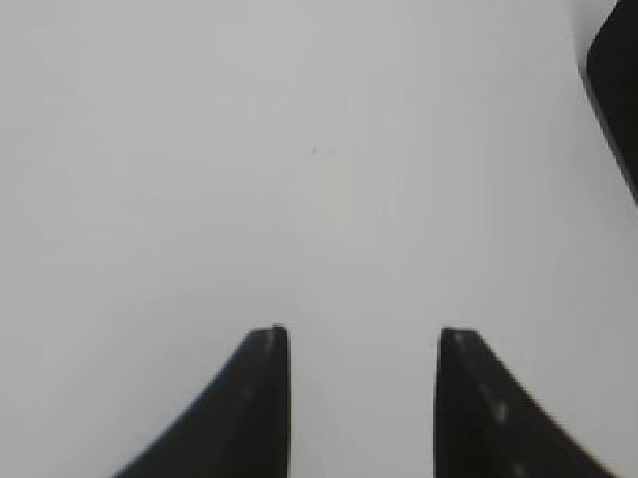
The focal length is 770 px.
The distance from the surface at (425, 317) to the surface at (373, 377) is 4.4 centimeters.
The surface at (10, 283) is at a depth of 40.3 centimeters.
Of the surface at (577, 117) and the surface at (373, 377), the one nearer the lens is the surface at (373, 377).
